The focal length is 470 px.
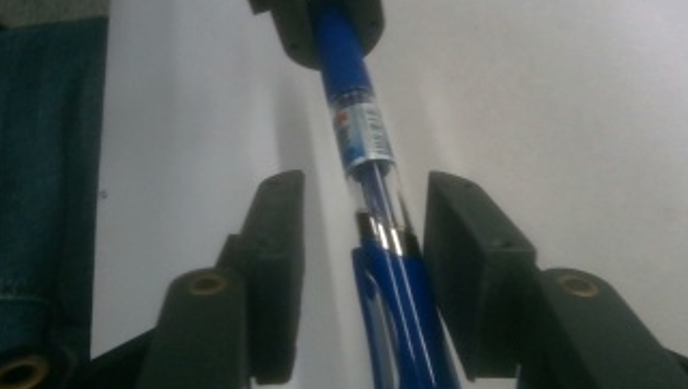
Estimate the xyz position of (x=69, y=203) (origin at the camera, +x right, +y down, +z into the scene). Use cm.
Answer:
(-13.1, 0.4, 21.7)

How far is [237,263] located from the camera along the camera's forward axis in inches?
2.73

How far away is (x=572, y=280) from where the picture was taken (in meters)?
0.070

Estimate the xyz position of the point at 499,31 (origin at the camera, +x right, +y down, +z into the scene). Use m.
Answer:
(0.060, -0.063, 0.180)

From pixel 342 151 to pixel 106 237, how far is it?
0.093 metres

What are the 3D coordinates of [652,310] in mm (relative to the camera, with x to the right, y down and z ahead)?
(93, 35, 146)

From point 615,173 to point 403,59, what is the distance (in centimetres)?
8.3

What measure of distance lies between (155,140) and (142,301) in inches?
2.18

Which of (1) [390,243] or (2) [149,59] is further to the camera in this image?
(2) [149,59]

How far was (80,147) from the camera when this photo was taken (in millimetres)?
221

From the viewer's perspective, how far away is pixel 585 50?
178mm

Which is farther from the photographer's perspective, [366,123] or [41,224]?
[41,224]

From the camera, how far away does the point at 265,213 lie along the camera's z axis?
0.078 metres

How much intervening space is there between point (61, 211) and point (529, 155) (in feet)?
0.674

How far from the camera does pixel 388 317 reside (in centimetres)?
7.5

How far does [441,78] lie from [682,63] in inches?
3.57

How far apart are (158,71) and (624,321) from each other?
0.537 feet

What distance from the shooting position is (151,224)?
0.150m

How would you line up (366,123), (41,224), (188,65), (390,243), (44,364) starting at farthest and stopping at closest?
(41,224)
(188,65)
(366,123)
(390,243)
(44,364)

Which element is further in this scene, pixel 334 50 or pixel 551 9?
pixel 551 9

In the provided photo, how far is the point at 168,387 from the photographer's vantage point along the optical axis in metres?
0.049

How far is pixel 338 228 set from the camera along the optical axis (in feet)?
0.498

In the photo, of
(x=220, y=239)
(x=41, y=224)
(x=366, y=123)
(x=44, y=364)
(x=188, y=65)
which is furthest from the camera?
(x=41, y=224)
